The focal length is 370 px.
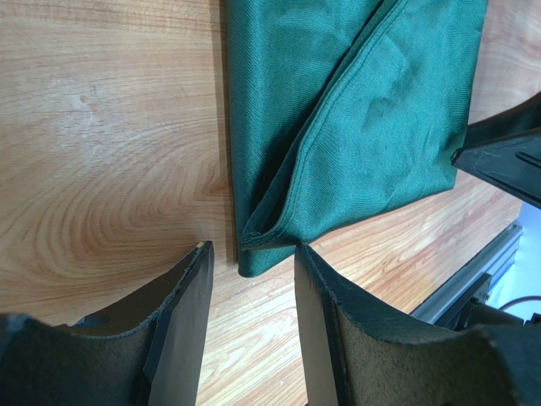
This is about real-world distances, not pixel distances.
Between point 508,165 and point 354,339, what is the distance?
0.235 m

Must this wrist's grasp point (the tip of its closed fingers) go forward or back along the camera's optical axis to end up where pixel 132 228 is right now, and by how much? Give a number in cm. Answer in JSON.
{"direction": "back", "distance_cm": 2.3}

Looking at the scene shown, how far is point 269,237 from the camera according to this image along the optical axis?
6.26 inches

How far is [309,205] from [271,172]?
3.0cm

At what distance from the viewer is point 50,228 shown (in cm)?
10.6

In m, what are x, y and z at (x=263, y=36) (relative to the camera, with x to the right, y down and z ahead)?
(-0.003, -0.063, 0.138)

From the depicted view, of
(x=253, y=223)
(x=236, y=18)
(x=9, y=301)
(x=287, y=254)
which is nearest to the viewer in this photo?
(x=9, y=301)

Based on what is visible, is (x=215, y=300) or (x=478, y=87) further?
(x=478, y=87)

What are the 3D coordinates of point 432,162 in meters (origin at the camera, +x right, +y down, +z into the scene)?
(0.115, -0.029, 0.266)

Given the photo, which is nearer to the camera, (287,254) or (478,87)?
(287,254)

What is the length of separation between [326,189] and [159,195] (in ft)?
0.289

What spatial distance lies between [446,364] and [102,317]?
6.4 centimetres

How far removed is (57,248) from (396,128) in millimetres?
192

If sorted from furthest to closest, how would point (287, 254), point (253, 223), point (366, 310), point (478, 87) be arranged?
1. point (478, 87)
2. point (287, 254)
3. point (253, 223)
4. point (366, 310)

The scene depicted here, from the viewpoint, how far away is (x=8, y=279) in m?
0.101

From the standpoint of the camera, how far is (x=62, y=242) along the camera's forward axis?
0.110 meters

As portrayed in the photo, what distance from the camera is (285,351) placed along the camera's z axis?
0.218 meters

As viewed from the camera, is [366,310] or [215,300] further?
[215,300]

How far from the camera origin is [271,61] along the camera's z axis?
14.5 centimetres

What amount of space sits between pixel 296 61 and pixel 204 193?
0.069 meters

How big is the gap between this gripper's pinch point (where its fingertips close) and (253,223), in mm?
14

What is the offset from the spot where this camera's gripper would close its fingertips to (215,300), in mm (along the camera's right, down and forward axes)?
(-18, 24, 16)

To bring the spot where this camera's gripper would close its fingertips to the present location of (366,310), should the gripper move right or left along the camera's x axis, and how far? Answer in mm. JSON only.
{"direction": "right", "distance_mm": 28}

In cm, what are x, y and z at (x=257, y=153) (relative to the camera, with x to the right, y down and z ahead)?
(-0.5, -2.0, 15.2)

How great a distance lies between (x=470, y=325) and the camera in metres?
0.466

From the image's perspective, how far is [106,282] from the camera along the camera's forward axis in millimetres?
124

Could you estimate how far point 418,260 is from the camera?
1.124ft
